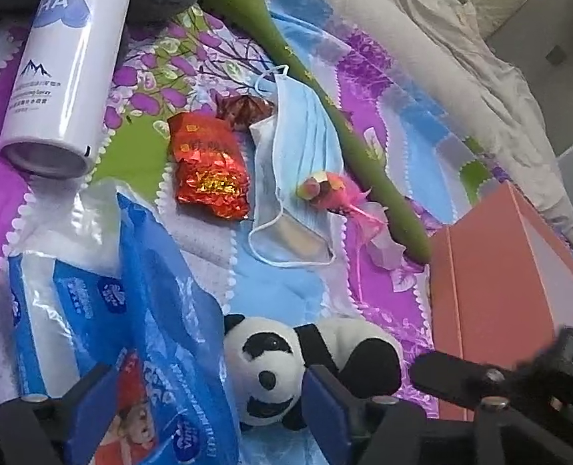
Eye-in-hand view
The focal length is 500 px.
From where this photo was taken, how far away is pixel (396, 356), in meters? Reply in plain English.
Seen from the camera, pixel (396, 356) lies at a depth of 0.250 meters.
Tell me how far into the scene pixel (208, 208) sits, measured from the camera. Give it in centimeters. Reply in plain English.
Pixel (208, 208) lies at roughly 34.1 centimeters from the camera.
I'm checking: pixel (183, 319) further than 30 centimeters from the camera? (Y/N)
N
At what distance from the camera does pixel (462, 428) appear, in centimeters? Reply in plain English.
The distance between the lens and pixel (462, 428) is 9.1 centimeters.
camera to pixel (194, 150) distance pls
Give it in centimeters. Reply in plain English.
From the viewpoint of this photo, pixel (194, 150) is 36.1 centimeters away.
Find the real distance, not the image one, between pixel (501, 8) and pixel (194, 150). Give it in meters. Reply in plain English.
In the real scene, pixel (501, 8) and pixel (194, 150) are separated by 2.024 meters, point to point.
